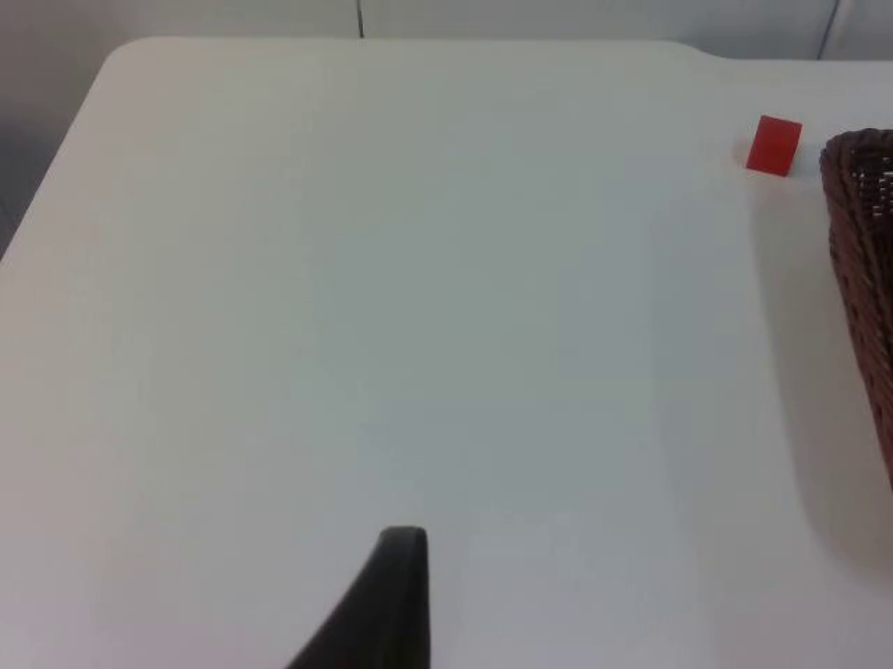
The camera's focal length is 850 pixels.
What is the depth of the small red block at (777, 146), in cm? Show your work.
True size ≈ 2.9 cm
Endpoints: (754, 140), (794, 151)
Size in the image = √((794 - 754)² + (151 - 140)²) = 41 px
Depth = focal length · true size / size in the image = 850 · 2.9 / 41 = 60.1 cm
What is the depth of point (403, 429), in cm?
47.8
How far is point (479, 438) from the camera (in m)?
0.474
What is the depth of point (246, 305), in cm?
53.9
